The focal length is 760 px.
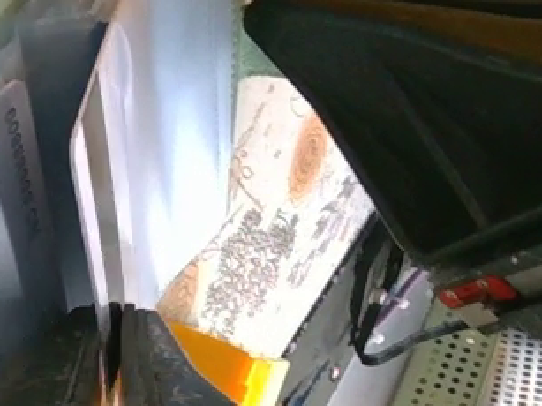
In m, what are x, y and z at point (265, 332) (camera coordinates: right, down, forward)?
(-0.003, 0.056, 0.328)

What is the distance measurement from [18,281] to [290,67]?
4.01 inches

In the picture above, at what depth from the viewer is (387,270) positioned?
49.7cm

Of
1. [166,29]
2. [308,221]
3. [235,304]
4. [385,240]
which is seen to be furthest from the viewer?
[385,240]

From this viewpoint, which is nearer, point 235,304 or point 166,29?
point 166,29

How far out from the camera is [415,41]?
6.86 inches

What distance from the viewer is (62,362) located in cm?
10.7

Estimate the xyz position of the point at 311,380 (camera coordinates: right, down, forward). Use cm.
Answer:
(2.1, 10.0, 43.6)

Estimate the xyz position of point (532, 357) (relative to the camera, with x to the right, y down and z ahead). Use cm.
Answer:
(28.4, 17.3, 90.7)

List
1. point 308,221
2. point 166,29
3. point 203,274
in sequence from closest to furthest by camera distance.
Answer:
point 166,29 → point 203,274 → point 308,221

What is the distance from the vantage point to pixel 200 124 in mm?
187

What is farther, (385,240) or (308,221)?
(385,240)

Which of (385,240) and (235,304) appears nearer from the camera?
(235,304)

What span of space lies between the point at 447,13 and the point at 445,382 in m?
0.780

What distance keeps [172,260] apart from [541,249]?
0.278ft

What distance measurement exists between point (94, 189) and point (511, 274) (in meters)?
0.100

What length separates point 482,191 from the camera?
7.34 inches

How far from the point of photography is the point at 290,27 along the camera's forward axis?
19.1 cm

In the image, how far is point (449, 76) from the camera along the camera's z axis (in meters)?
0.180

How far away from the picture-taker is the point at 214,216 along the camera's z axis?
0.215 m

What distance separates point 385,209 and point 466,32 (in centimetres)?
5.1

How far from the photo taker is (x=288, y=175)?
0.292 m
